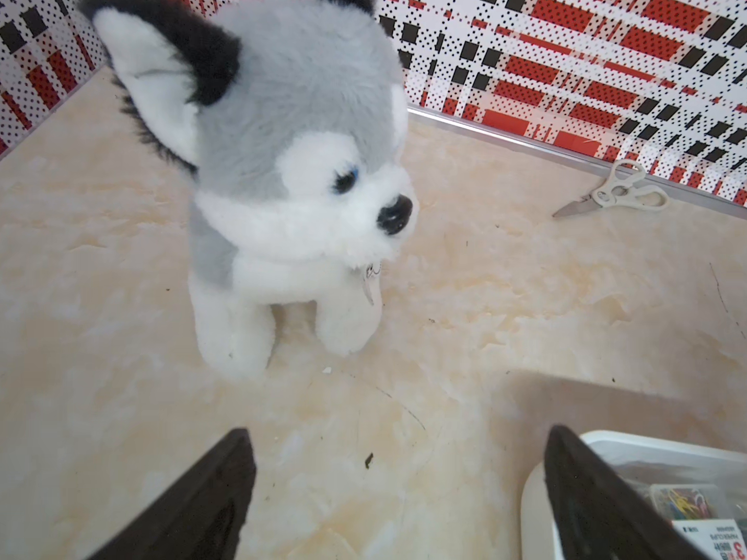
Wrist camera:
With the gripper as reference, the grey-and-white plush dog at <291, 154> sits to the left.
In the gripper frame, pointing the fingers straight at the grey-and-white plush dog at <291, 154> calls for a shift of 0.038 meters to the left and 0.058 meters up.
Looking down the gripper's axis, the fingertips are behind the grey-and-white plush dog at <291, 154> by 0.066 meters.
